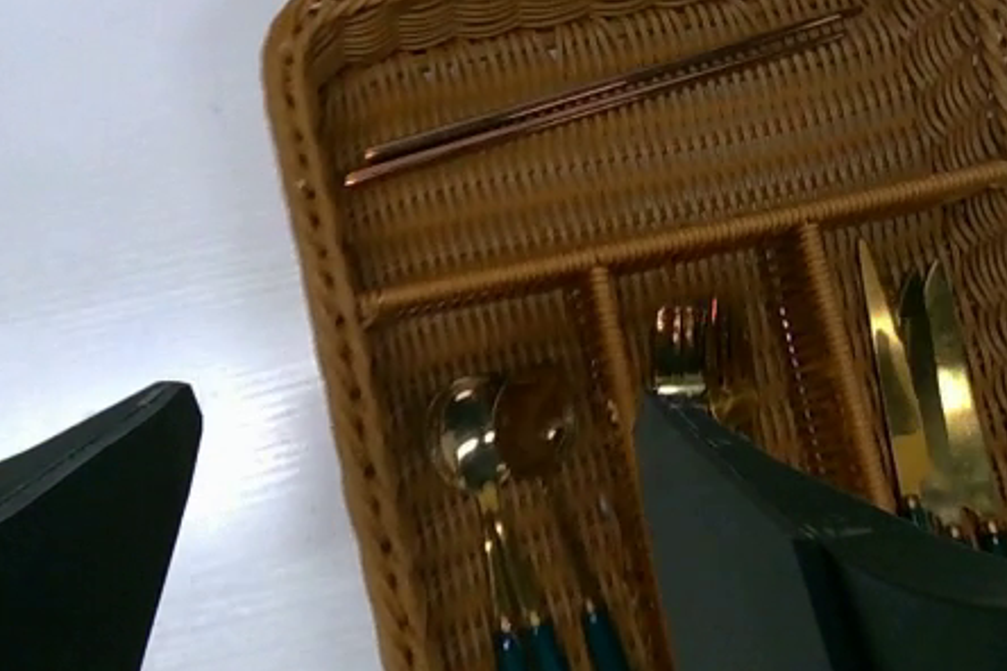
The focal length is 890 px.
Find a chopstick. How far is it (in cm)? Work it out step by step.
Pixel: (457, 139)
Opposite edges: (357, 168), (845, 25)
Span in the image = √((845 − 357)² + (168 − 25)²) = 509 px
True span ≈ 22.5 cm
Distance = focal length × true span ÷ span in the image = 890 × 22.5 ÷ 509 = 39.3 cm
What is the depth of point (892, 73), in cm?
39.4
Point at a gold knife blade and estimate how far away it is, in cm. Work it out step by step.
Pixel: (894, 379)
Opposite edges: (877, 268), (919, 500)
Span in the image = √((919 − 877)² + (500 − 268)²) = 236 px
True span ≈ 10.0 cm
Distance = focal length × true span ÷ span in the image = 890 × 10.0 ÷ 236 = 37.7 cm
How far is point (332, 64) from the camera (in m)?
0.366
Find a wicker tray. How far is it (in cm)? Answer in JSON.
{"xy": [649, 209], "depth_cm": 38.4}
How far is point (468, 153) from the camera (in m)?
0.382
